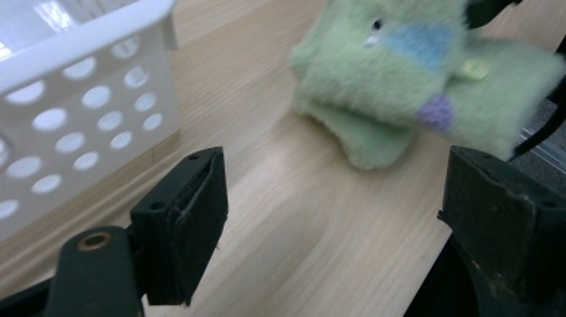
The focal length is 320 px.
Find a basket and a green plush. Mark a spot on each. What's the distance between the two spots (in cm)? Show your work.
Basket: at (90, 109), depth ≈ 11.0 cm
Green plush: at (399, 74), depth ≈ 13.8 cm
Difference across the image ≈ 11.6 cm
Depth difference = 13.8 - 11.0 = 2.8 cm
Distance = sqrt(difference across the image^2 + depth difference^2) = sqrt(11.6^2 + 2.8^2) = 11.9 cm
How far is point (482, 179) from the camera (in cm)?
7.8
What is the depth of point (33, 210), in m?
0.12
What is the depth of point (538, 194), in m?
0.07
